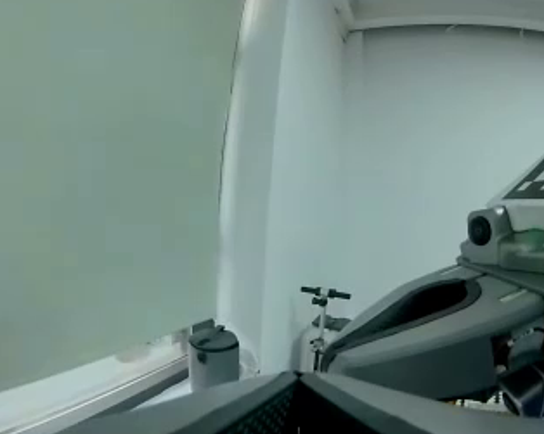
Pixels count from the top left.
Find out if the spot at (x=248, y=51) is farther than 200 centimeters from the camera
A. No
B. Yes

A.

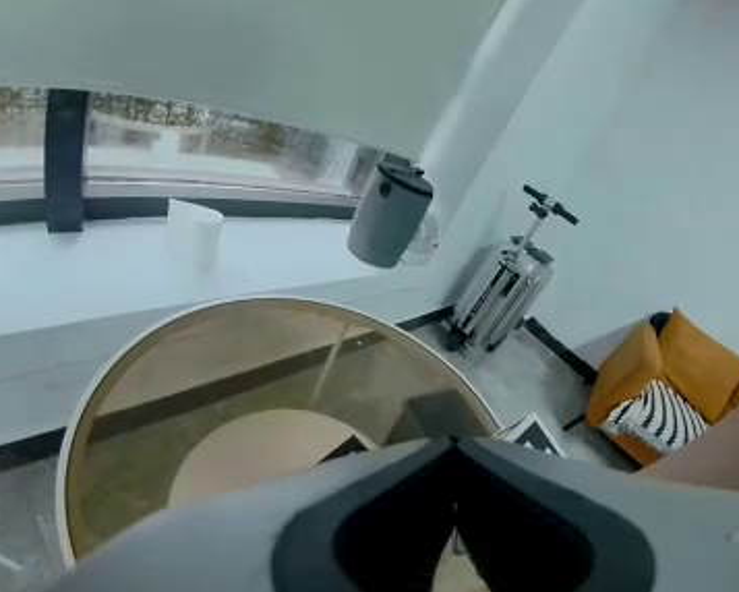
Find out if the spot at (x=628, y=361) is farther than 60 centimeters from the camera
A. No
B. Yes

B.

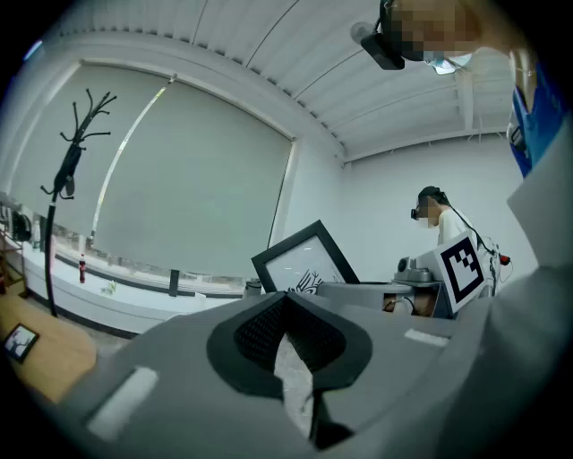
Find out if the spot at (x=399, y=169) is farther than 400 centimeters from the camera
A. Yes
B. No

B.

